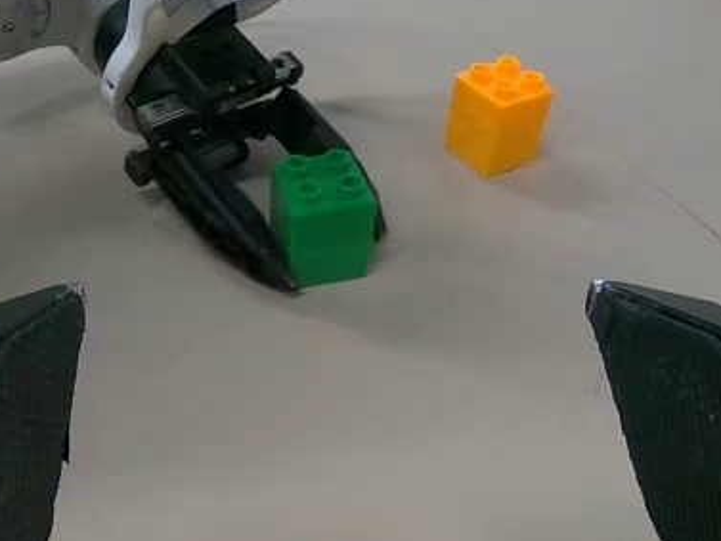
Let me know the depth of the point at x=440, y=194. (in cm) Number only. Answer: 33.7
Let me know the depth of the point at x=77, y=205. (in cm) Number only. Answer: 30.7
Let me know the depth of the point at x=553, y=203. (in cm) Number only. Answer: 34.0
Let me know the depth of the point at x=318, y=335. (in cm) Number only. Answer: 26.9
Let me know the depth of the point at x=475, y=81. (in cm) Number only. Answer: 34.0
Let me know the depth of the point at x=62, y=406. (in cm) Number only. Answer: 8.9
